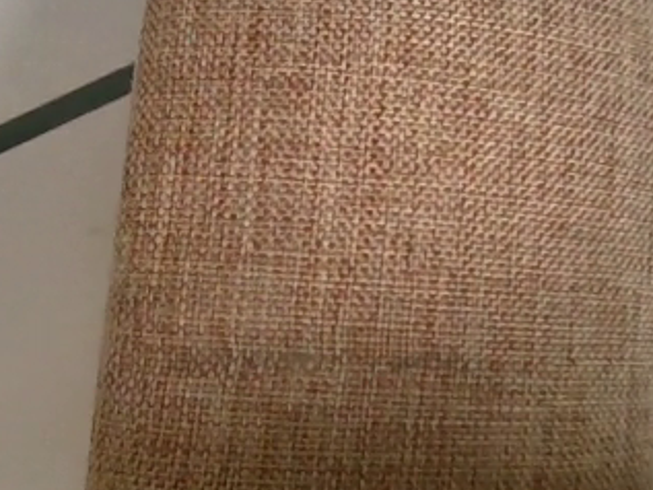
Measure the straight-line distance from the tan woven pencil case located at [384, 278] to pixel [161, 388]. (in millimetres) About 21 millimetres, straight-line.
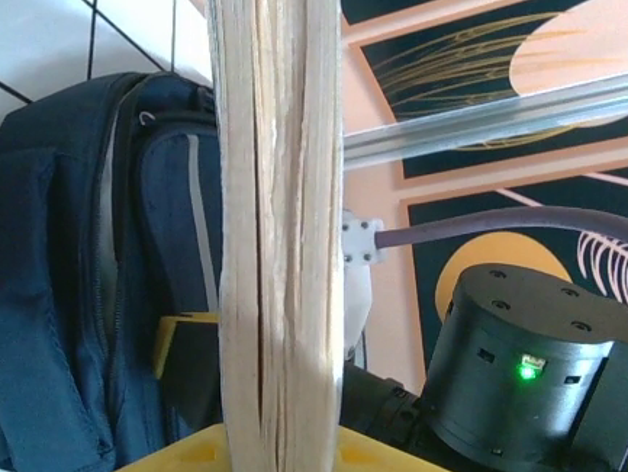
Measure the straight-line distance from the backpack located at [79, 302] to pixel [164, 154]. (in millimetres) About 116 millimetres, straight-line.
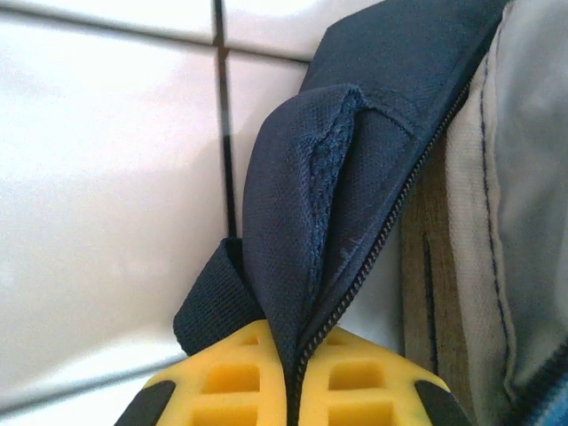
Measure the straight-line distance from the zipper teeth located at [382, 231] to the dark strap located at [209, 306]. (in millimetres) About 50 millimetres, straight-line.
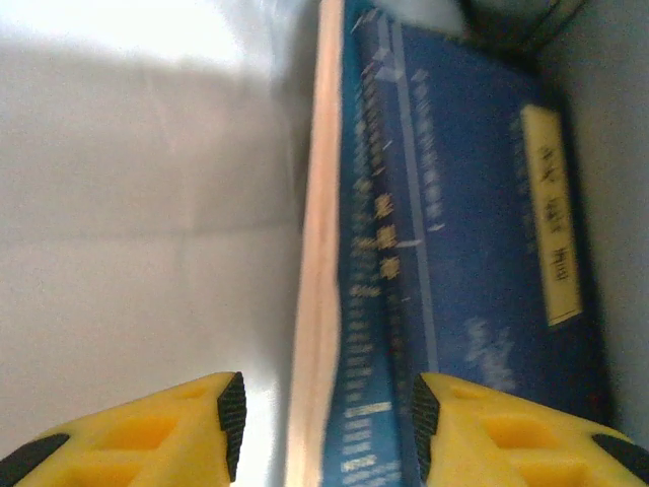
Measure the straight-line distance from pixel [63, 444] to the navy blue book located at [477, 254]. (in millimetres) About 122 millimetres, straight-line.
